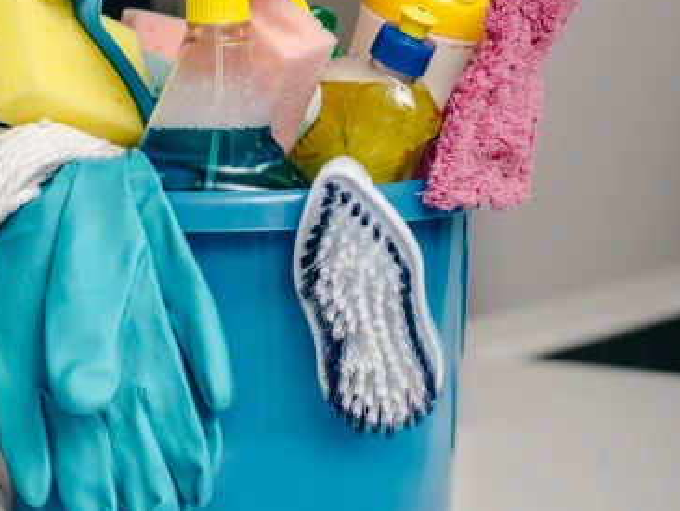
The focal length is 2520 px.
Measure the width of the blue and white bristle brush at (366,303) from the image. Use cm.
Approx. 7 centimeters.
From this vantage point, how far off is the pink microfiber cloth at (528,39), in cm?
Approx. 148 centimeters.
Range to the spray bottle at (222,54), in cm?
Approx. 144 centimeters.
